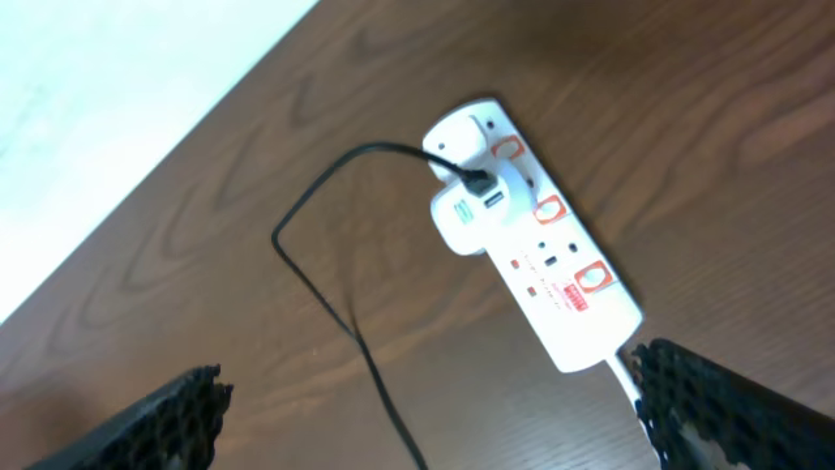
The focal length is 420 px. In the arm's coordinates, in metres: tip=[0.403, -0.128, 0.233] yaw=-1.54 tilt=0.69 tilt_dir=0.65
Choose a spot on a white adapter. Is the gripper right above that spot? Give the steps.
White adapter: at (517, 223)
Spot straight below the gripper: (552, 320)
Offset right in the picture ≈ -0.021 m
Offset up in the picture ≈ 0.067 m
Picture right, in the arm's axes = (cos(yaw), sin(yaw)) = (cos(-1.54), sin(-1.54)) = (0.031, -1.000)
Picture up, in the arm's axes = (-sin(yaw), cos(yaw)) = (1.000, 0.031)
Move = offset right · picture right + offset up · picture up = -0.021 · (0.031, -1.000) + 0.067 · (1.000, 0.031) = (0.066, 0.023) m
Target = tip + move = (0.403, -0.128) + (0.066, 0.023) = (0.469, -0.105) m
Length of the move = √(0.066² + 0.023²) = 0.070 m
Lined up (within 0.02 m)? 0.070 ≥ 0.02, so no
